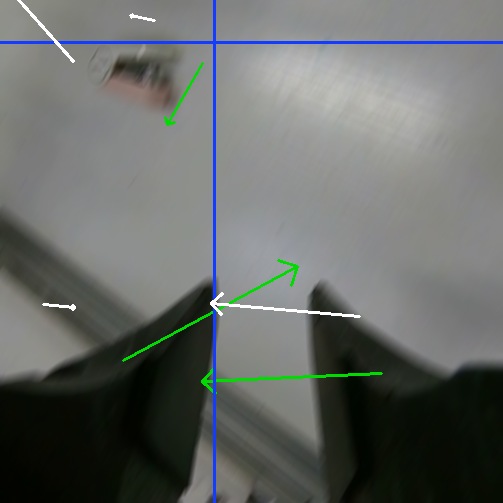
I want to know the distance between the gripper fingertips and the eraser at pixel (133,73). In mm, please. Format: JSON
{"estimate_mm": 244}

